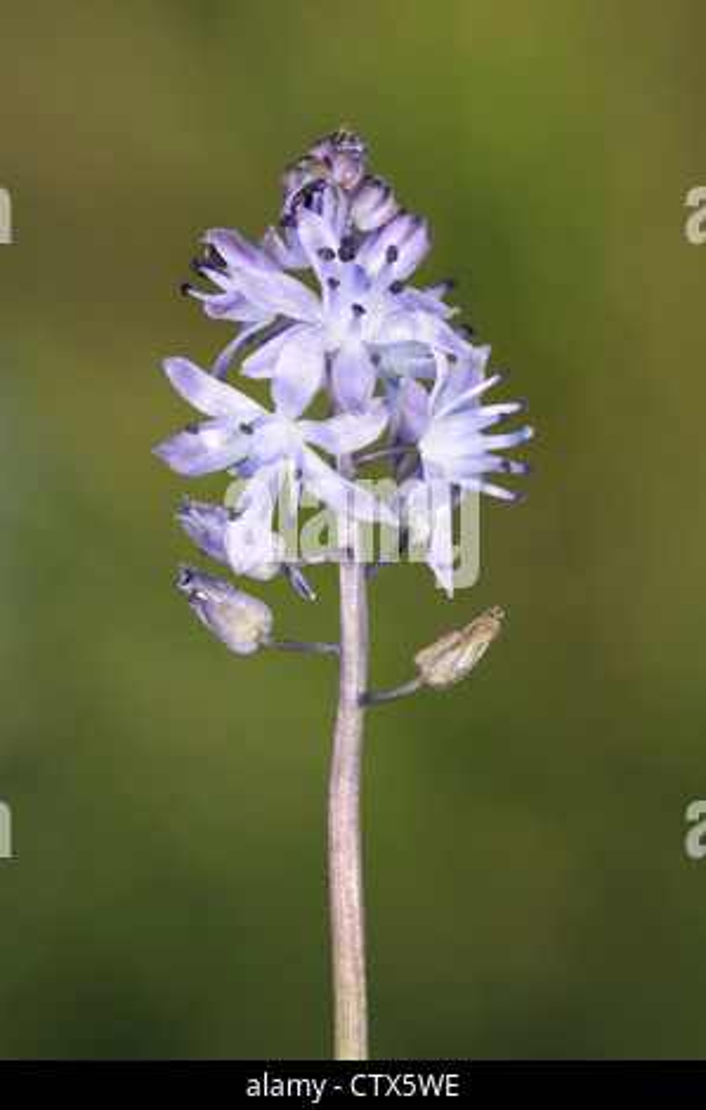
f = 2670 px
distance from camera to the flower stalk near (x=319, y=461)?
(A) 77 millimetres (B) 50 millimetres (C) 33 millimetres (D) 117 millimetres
(D) 117 millimetres

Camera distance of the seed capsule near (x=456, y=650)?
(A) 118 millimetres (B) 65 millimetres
(A) 118 millimetres

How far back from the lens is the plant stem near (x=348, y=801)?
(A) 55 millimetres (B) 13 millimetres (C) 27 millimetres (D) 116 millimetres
(D) 116 millimetres

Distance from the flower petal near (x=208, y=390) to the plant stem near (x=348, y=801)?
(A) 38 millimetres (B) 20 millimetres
(B) 20 millimetres

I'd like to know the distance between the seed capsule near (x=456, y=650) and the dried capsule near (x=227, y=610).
11 millimetres

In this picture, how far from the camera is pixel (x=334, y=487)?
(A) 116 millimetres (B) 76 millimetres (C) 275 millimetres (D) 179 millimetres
(A) 116 millimetres

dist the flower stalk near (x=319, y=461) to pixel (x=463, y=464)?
8 millimetres

